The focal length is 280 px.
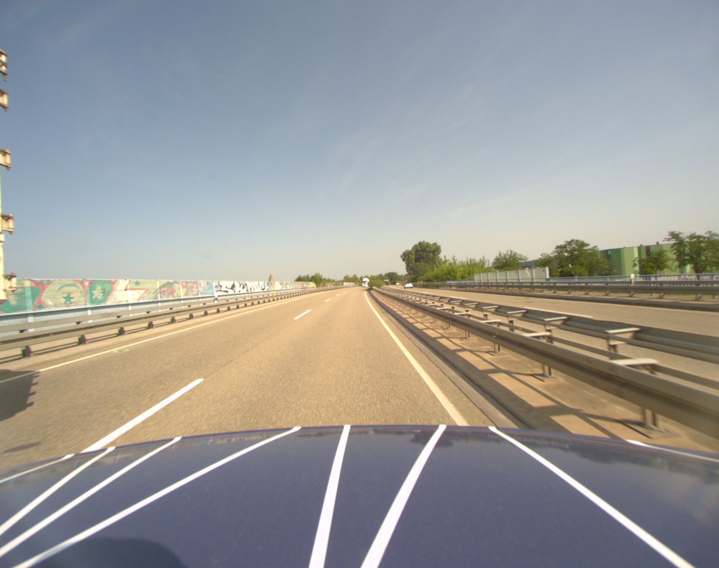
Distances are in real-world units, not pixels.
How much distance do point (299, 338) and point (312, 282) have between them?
5241 cm

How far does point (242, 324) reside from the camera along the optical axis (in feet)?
39.1

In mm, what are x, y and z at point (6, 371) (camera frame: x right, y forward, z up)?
(-7605, 5689, -1870)

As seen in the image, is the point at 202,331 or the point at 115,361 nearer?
the point at 115,361

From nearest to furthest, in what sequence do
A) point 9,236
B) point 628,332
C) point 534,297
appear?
point 9,236 < point 628,332 < point 534,297

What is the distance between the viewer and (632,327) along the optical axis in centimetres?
898

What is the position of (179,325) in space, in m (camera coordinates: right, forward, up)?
(-7.74, 11.68, -1.78)

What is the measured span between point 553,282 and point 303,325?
59.0ft

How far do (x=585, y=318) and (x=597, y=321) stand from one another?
0.61m

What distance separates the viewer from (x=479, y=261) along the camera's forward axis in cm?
6394

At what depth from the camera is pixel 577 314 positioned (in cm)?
1213

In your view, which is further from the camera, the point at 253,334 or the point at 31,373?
the point at 253,334

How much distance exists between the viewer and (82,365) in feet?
20.1

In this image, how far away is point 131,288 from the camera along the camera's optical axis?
42.3ft

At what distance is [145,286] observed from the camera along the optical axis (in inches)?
540

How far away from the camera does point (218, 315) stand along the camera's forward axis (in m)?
15.4

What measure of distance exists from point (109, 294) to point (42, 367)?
710cm

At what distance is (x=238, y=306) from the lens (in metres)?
18.2

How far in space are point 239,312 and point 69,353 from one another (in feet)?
30.3

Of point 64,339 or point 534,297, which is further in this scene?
point 534,297

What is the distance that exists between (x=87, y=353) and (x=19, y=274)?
6.27m

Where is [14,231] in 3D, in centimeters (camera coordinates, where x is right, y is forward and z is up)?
(-332, 255, 50)

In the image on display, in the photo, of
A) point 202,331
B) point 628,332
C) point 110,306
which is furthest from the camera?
point 110,306
